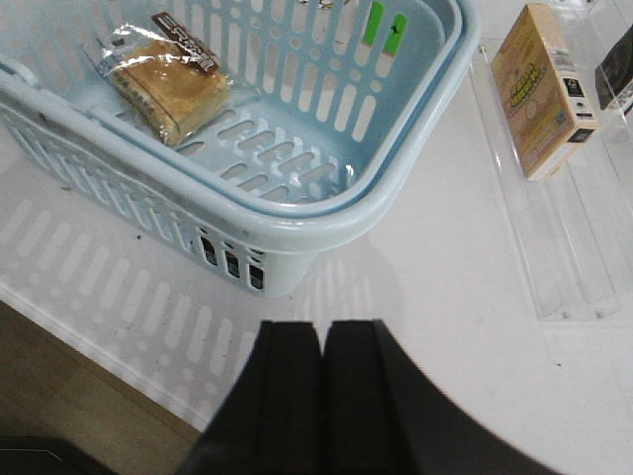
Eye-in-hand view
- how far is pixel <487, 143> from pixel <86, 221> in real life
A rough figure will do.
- ~38 cm.
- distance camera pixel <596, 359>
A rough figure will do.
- ~41 cm.
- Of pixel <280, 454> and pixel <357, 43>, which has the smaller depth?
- Pixel <280, 454>.
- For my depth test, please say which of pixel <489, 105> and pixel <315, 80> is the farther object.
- Pixel <489, 105>.
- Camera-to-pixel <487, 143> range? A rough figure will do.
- ~50 cm.
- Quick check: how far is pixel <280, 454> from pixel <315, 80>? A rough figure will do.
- ~39 cm.
